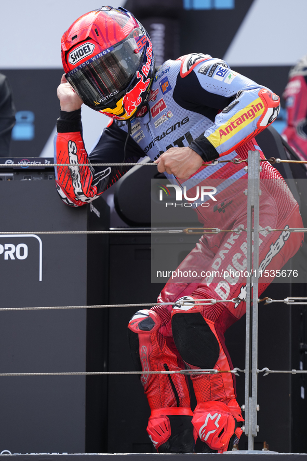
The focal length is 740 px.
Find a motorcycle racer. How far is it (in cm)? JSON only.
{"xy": [179, 150], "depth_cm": 187.0}
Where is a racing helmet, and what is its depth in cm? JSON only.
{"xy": [108, 61], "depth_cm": 198.5}
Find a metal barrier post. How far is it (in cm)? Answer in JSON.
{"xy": [253, 304], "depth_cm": 175.7}
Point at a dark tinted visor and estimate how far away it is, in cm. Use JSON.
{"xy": [108, 71], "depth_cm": 199.1}
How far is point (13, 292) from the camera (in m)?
1.985
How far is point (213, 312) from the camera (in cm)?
188.9
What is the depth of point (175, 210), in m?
2.366
